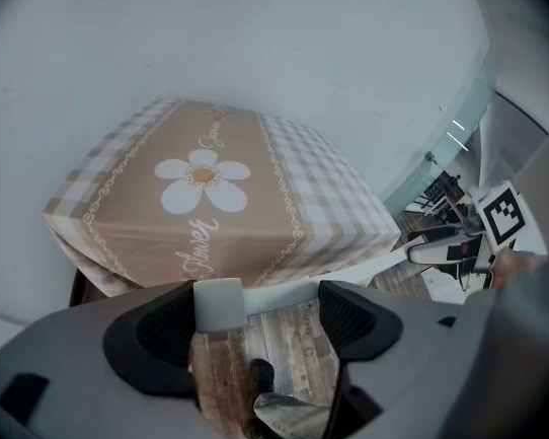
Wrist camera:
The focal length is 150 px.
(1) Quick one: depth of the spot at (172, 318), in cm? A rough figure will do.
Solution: 6 cm, roughly.
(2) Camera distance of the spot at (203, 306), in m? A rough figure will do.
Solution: Maybe 0.09 m.
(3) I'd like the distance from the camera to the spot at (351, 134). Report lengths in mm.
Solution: Roughly 829 mm from the viewpoint.
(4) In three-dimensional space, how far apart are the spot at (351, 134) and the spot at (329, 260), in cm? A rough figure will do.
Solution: Somewhere around 85 cm.
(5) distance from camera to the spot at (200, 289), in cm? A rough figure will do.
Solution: The spot at (200, 289) sits about 9 cm away.
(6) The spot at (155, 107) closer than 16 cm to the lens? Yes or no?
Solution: No.
